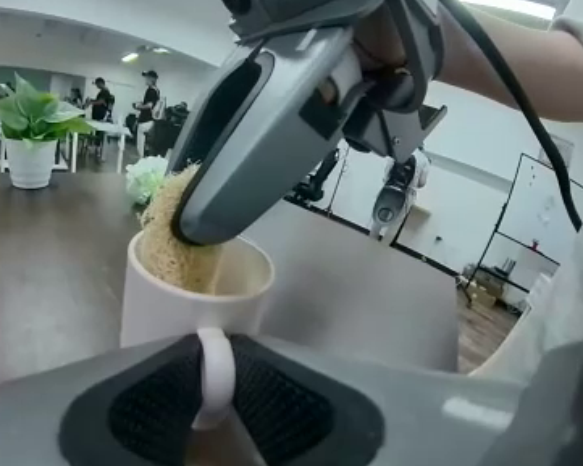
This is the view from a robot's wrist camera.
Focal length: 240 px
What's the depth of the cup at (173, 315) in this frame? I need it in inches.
4 in
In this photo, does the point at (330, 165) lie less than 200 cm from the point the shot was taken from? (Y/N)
N
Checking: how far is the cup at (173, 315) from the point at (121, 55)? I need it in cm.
543 cm
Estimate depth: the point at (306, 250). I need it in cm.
45 cm
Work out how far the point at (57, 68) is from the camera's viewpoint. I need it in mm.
2314 mm
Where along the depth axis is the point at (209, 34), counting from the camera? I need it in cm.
320 cm
